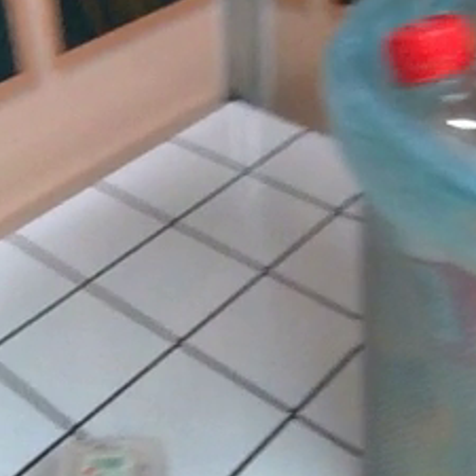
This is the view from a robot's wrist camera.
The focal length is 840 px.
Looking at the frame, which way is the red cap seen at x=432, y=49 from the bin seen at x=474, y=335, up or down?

Up

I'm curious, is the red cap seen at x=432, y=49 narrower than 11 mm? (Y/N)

N

